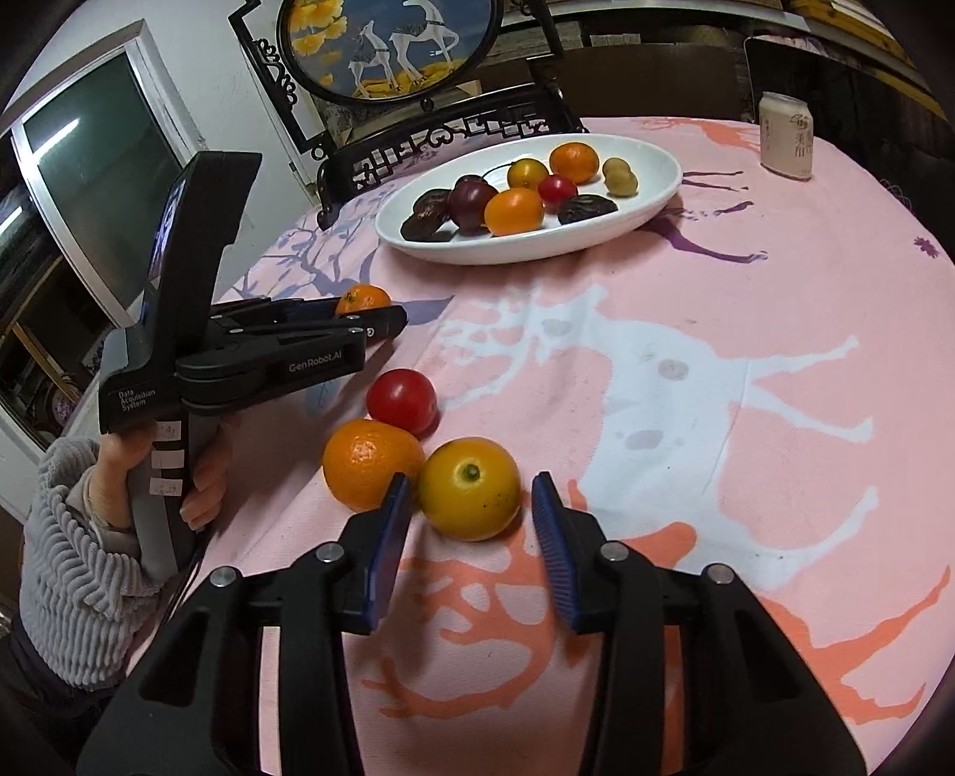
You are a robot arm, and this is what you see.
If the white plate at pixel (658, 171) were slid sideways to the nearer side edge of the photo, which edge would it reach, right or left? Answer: right
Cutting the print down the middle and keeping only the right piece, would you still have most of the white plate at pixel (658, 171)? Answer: yes
